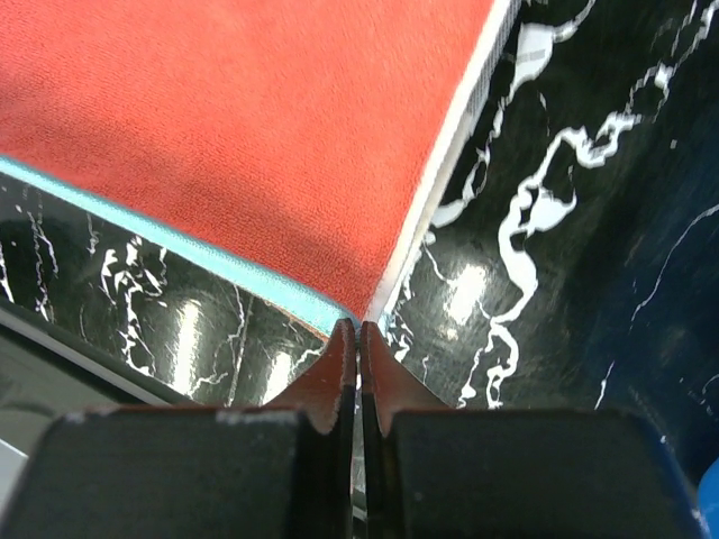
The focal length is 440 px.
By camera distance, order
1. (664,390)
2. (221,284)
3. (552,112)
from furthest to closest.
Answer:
(221,284)
(664,390)
(552,112)

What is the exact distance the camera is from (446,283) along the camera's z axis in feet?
0.68

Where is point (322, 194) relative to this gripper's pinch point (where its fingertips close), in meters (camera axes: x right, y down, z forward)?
(-0.016, -0.054, 0.045)

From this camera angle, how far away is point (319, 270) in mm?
202

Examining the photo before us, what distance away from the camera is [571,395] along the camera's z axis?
206mm

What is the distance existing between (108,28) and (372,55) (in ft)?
0.45

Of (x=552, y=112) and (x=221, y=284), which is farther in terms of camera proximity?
(x=221, y=284)

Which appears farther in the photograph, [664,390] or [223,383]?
[223,383]

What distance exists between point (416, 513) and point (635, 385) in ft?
0.67

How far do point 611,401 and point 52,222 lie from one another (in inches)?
13.38

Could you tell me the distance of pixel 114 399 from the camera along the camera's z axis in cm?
32.6

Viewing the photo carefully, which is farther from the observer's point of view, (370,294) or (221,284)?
(221,284)

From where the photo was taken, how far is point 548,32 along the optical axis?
160 millimetres

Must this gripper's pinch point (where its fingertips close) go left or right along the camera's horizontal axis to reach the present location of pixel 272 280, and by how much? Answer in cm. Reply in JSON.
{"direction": "left", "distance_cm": 4.1}

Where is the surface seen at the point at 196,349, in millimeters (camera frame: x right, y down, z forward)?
(-107, 48, 279)

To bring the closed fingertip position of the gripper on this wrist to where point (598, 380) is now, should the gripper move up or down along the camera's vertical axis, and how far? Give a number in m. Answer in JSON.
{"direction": "down", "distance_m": 0.029}

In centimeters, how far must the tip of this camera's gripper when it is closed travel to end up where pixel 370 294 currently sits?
5.0

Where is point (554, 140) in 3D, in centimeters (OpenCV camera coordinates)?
(7.5, -5.3, 17.2)

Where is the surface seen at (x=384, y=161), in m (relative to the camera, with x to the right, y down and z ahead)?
(0.009, -0.048, 0.186)

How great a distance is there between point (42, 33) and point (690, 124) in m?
0.30

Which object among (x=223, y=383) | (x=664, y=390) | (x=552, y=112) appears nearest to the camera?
(x=552, y=112)

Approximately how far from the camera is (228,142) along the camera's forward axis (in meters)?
0.20

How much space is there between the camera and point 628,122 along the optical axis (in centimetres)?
16.2

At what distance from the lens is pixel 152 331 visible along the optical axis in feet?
0.94

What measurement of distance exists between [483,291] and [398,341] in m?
0.05

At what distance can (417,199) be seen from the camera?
185mm

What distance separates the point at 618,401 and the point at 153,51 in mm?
272
